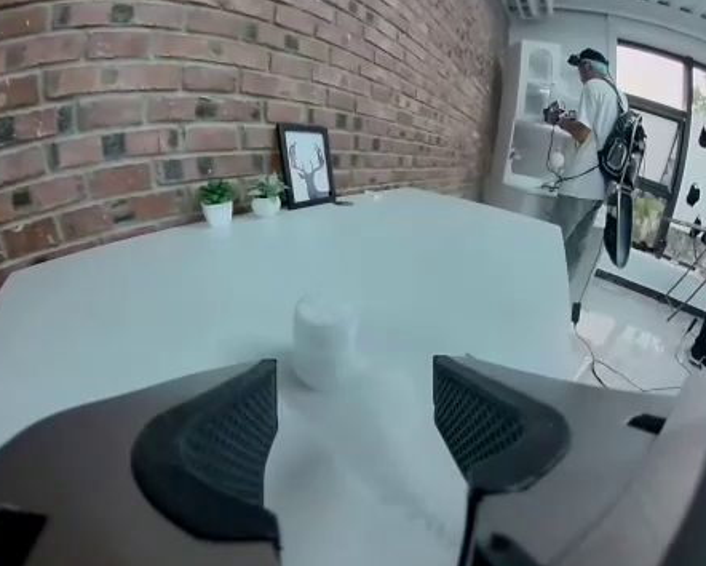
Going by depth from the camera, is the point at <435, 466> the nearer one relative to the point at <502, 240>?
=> Yep.
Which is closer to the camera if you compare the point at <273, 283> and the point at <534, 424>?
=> The point at <534, 424>, by the look of it.
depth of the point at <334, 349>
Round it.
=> 0.15 meters from the camera.
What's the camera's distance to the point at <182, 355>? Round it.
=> That's 0.18 meters.
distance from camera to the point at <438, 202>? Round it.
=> Somewhere near 0.75 meters.
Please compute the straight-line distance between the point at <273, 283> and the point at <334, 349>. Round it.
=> ~0.16 meters
